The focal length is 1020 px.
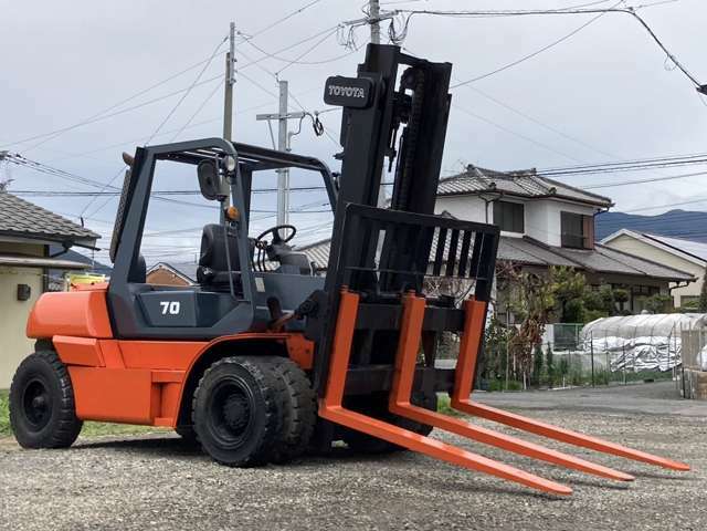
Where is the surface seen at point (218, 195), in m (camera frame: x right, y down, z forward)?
(-1.13, -0.58, 8.50)

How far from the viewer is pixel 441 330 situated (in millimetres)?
9234

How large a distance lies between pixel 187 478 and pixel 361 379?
5.39 feet

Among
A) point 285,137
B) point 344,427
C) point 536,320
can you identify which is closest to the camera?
point 344,427

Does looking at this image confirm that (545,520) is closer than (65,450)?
Yes

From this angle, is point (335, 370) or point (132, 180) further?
point (132, 180)

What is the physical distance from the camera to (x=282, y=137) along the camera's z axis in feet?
101

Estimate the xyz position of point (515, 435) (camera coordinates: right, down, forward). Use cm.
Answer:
(184, 193, 1160)

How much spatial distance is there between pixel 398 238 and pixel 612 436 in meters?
4.87

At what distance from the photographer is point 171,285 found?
958 centimetres

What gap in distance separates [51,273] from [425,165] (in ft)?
47.5

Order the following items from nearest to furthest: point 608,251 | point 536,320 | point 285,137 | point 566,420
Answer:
point 566,420 < point 536,320 < point 285,137 < point 608,251

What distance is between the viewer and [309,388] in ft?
26.7

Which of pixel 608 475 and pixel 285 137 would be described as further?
pixel 285 137

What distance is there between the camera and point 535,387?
26.2 meters

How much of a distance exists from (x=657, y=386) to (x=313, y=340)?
1944cm

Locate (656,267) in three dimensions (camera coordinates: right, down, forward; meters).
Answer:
(14.61, 0.08, 49.25)

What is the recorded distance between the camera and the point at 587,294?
37.9 metres

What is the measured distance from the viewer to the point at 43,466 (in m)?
8.27

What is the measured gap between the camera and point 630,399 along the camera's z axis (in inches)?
830

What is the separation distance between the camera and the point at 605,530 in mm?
6082

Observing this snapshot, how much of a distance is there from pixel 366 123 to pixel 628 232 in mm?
56054

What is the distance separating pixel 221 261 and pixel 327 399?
5.82 ft
